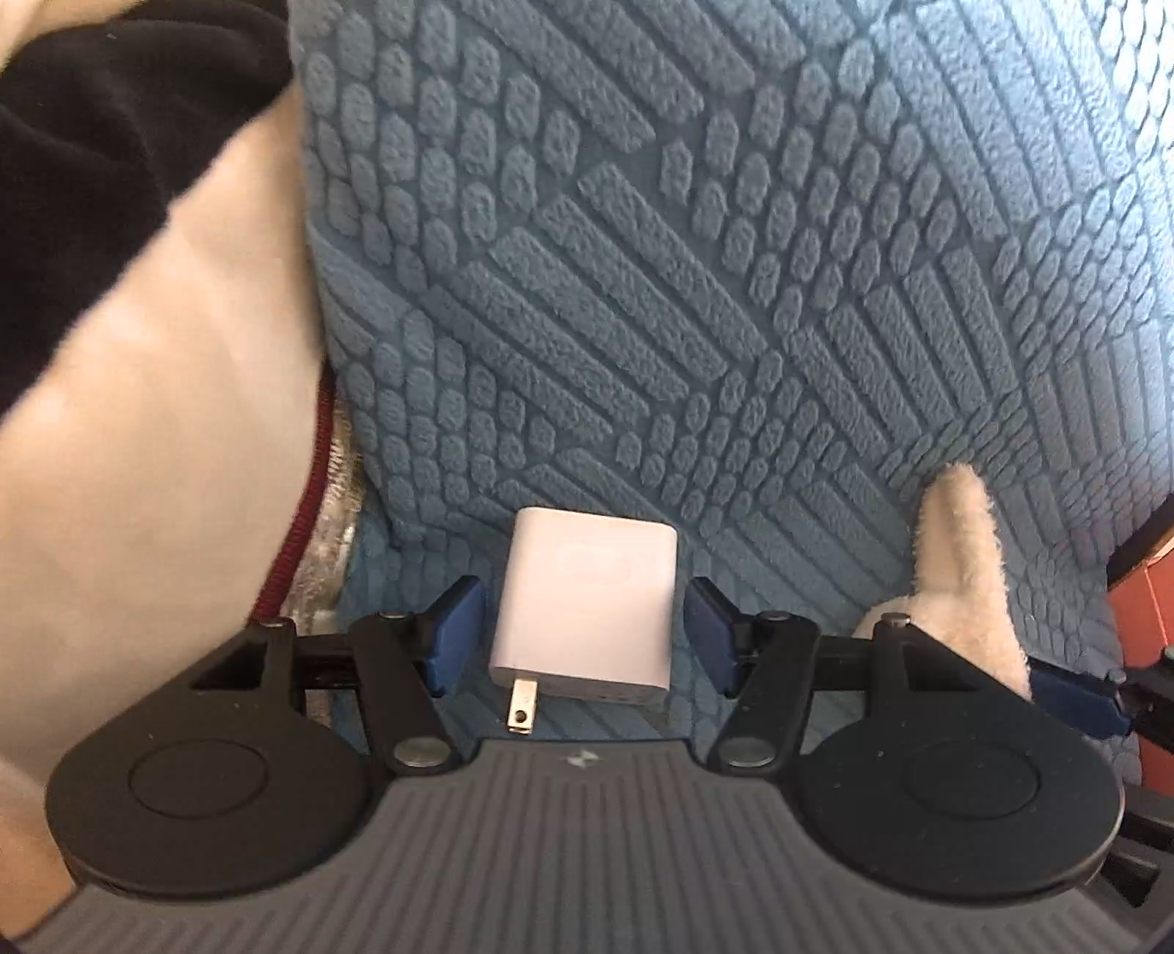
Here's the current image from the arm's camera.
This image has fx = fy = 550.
open gripper how much for the white charger? (in centimeters) Leave out the unit.
Answer:
5
Which of the white charger or the blue quilted cover is the shorter distance from the camera?
Answer:
blue quilted cover
